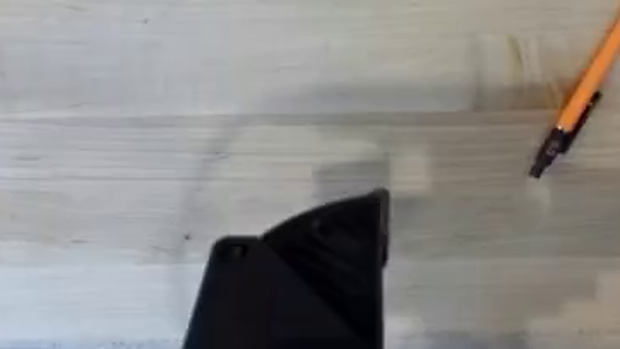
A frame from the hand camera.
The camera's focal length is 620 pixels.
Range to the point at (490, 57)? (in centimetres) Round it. 37 centimetres
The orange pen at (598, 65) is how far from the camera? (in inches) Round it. 14 inches
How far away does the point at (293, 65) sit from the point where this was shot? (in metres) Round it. 0.39 metres
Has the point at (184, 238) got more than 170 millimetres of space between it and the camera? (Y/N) Y
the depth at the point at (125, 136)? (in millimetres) 402 millimetres
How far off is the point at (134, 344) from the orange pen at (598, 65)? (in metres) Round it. 0.33 metres
